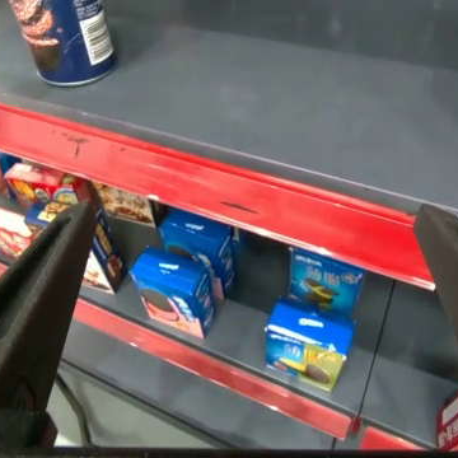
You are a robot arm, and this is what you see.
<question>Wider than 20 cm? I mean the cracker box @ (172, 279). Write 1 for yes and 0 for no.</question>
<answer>0</answer>
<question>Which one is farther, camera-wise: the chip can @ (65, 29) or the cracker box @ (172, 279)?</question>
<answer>The cracker box</answer>
